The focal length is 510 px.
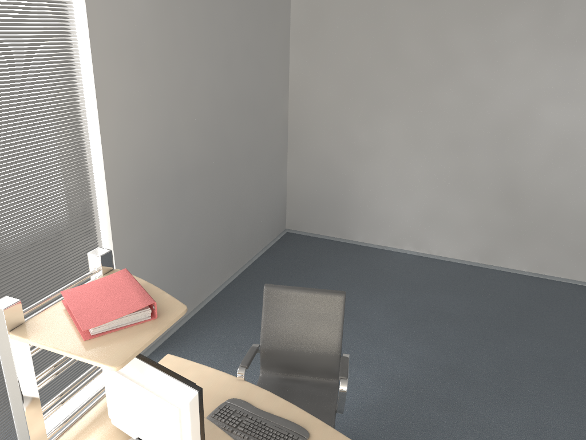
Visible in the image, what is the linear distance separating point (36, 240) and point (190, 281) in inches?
68.0

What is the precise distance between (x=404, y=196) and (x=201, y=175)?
8.19 ft

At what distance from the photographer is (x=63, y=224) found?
3138 millimetres

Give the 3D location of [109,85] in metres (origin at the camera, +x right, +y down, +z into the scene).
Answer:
(-1.16, -0.85, 3.22)

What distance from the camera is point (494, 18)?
488 cm

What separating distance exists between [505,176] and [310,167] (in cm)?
218

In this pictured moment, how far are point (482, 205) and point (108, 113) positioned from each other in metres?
3.98

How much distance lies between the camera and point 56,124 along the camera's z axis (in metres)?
2.97

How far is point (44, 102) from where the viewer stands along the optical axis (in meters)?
2.87

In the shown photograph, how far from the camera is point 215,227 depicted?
4799 mm

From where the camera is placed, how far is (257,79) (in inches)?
202

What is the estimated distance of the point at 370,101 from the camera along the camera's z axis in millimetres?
5596

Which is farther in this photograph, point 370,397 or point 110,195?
point 370,397

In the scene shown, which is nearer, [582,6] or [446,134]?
[582,6]

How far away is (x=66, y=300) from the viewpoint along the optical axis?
6.21ft

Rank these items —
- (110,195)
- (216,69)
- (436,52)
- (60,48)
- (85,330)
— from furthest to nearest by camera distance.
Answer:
(436,52) > (216,69) > (110,195) > (60,48) > (85,330)

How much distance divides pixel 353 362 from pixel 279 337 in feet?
4.14

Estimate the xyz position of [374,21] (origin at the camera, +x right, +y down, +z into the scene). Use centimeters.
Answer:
(85, -207, 531)

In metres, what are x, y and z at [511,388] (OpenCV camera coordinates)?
(1.63, 1.25, 3.79)

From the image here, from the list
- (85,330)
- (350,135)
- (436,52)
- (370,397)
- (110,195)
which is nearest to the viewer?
(85,330)

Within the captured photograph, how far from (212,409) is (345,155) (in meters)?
3.95

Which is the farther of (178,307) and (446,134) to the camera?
(446,134)

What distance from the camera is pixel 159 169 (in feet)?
12.6
